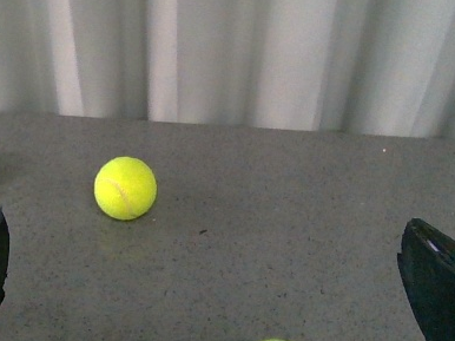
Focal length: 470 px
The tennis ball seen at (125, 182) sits 499 millimetres from the camera.
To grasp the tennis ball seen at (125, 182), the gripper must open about 67 millimetres.
